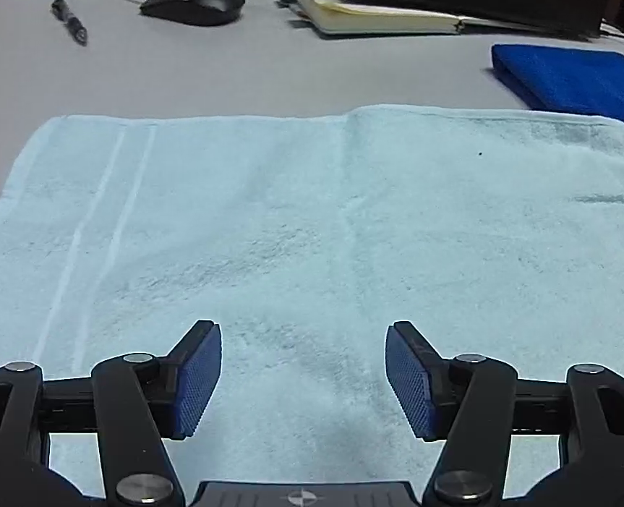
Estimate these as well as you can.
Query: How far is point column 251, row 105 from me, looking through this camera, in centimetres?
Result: 36.3 centimetres.
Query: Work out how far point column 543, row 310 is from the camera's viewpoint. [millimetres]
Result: 239 millimetres.
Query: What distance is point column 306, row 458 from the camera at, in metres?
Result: 0.183 metres.
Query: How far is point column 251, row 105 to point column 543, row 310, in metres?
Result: 0.234 metres.
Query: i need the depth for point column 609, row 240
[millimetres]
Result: 278 millimetres.
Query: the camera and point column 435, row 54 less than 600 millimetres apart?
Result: Yes.
